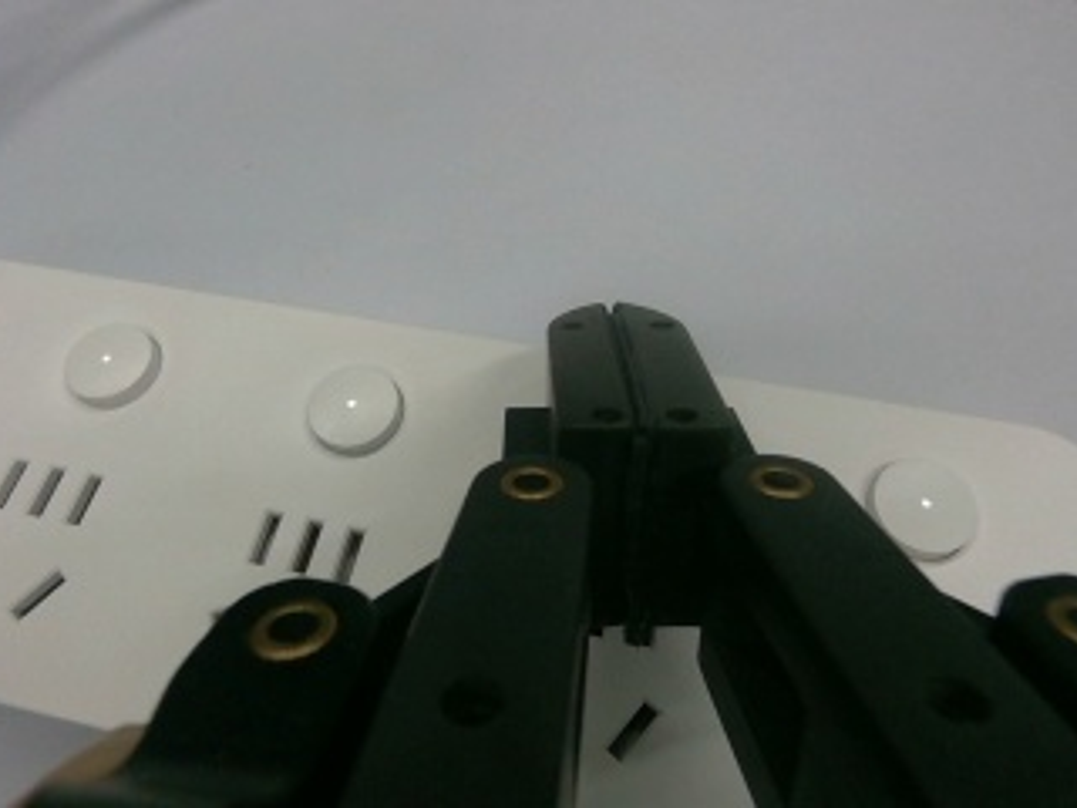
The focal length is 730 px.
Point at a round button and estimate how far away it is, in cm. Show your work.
Position in the image: (355, 409)
Opposite edges: (307, 412), (402, 412)
Span in pixels = 402 - 307 = 95 px
Physical span ~ 1.5 cm
Distance from the camera = focal length * physical span / span in pixels = 730 * 1.5 / 95 = 11.5 cm
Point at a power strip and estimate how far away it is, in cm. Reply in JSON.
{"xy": [99, 506], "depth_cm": 10.8}
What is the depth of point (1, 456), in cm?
11.2
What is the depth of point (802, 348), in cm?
15.2
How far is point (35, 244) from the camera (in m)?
0.173
